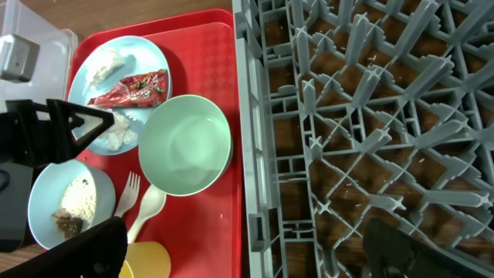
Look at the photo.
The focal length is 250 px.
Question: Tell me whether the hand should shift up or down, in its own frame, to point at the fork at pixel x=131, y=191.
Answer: For pointing at the fork at pixel x=131, y=191, the required vertical shift in the gripper frame is down.

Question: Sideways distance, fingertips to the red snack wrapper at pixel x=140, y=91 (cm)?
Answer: Should be 15.5 cm left.

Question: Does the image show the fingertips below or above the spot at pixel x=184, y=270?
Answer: In the image, the fingertips are above the spot at pixel x=184, y=270.

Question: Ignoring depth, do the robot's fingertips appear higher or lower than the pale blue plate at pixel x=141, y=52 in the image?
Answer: The robot's fingertips are lower in the image.

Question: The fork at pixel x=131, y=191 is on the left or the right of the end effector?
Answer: left

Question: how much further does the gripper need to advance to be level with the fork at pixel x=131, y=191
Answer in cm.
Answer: 21.4 cm from the fingertips.

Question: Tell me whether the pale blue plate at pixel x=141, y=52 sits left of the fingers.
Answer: yes

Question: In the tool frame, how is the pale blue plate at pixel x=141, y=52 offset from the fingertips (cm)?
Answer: Shift 16.3 cm left, 3.1 cm up and 33.5 cm forward.

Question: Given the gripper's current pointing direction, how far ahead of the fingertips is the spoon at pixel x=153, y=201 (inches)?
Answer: 7.7 in from the fingertips.

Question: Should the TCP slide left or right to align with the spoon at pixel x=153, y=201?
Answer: Going by the photo, left.

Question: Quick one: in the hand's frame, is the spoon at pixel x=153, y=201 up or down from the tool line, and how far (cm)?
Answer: The gripper's vertical error to the spoon at pixel x=153, y=201, expressed in its own frame, is 14.3 cm down.

